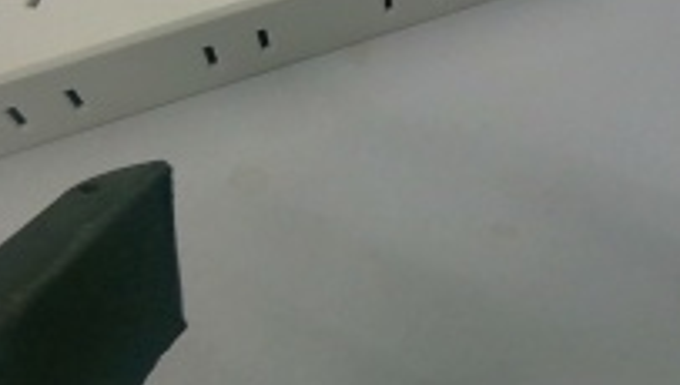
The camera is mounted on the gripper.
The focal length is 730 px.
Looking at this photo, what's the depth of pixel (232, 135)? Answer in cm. Roughly 17.4 cm.
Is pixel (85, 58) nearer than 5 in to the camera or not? no
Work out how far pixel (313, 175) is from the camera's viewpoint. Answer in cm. About 16.7 cm.
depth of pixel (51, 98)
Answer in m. I'd estimate 0.165 m.
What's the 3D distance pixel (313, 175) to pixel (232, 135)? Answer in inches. About 0.9 in apart.
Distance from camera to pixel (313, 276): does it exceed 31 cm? no
